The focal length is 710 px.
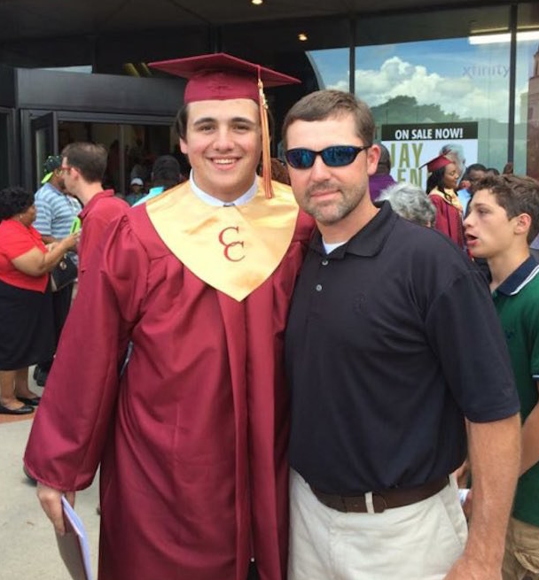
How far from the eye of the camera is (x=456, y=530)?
1.78 m

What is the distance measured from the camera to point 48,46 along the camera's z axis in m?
11.7

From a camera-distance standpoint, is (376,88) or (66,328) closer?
(66,328)

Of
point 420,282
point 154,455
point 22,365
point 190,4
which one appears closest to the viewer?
point 420,282

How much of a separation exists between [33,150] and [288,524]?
30.0 ft

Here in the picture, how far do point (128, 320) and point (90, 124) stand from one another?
8893mm

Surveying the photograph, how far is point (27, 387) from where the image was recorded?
5798 mm

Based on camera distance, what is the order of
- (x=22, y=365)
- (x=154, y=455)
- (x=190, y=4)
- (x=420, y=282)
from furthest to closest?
(x=190, y=4) > (x=22, y=365) > (x=154, y=455) > (x=420, y=282)

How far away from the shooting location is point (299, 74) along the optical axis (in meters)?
10.7

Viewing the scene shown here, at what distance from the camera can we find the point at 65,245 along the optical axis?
5.25 m

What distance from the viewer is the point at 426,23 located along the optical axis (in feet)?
33.3

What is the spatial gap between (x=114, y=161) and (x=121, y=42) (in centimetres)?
218

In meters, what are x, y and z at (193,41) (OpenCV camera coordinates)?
(-1.20, -3.93, 11.18)

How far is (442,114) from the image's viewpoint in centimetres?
1019

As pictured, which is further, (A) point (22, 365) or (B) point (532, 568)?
(A) point (22, 365)

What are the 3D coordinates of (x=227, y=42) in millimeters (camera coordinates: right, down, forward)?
(-659, -3887, 11101)

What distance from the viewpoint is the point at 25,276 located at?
5483 mm

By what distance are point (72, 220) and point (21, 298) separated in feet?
3.80

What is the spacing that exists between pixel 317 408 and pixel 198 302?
448mm

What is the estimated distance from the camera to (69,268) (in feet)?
18.3

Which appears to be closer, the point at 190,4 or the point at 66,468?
the point at 66,468

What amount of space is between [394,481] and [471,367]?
0.33m

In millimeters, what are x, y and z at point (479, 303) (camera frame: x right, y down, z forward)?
(472, 30, 1597)
